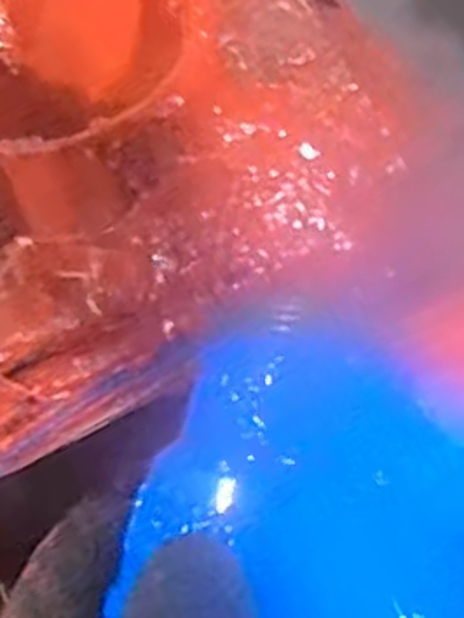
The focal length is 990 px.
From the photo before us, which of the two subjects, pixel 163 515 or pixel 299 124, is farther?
pixel 299 124

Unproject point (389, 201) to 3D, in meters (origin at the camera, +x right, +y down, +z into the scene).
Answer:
(0.080, -0.054, 0.498)

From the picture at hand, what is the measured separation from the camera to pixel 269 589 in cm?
15.1

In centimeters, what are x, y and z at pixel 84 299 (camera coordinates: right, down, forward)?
(-7.0, -0.5, 48.2)

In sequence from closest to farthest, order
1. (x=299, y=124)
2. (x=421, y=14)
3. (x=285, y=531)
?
(x=285, y=531) → (x=299, y=124) → (x=421, y=14)

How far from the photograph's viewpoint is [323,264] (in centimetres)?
48.8

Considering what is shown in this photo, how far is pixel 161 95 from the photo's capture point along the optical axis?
1.400ft

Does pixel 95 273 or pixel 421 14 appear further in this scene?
pixel 421 14

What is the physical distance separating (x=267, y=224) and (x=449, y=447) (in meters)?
0.32

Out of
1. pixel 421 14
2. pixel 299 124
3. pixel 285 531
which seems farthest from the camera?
pixel 421 14

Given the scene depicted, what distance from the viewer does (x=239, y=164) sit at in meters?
0.47

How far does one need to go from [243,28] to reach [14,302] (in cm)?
19.2

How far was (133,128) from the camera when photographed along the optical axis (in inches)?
16.62

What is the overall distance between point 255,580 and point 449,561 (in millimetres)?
33

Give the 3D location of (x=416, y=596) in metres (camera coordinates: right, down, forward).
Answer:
(0.029, 0.046, 0.157)

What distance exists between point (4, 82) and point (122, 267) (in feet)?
0.32

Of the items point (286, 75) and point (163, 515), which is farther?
point (286, 75)

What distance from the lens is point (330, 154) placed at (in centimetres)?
47.8

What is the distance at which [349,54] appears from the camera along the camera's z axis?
1.832 feet

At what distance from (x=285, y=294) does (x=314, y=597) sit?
342 mm

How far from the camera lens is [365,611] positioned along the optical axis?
0.506 ft

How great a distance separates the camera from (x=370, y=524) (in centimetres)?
15.9

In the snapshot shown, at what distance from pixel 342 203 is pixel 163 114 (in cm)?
10.6
